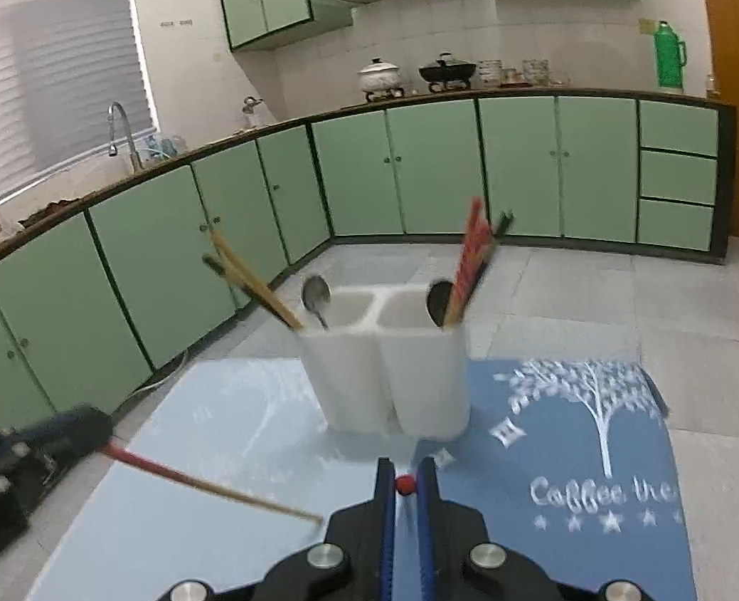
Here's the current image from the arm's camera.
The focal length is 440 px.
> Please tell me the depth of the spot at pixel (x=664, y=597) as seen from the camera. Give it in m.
0.2
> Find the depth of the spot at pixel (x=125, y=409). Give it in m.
1.4
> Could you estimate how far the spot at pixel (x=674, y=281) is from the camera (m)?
1.5
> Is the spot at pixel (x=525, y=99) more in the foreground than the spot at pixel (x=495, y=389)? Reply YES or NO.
NO
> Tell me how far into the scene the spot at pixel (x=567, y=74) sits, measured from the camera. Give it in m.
2.0
